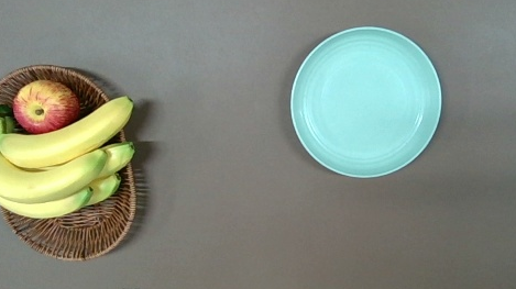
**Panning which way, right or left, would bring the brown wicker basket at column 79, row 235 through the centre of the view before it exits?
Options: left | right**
left

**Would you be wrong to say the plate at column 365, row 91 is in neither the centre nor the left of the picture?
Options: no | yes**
no

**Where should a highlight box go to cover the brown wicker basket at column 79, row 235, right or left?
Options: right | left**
left

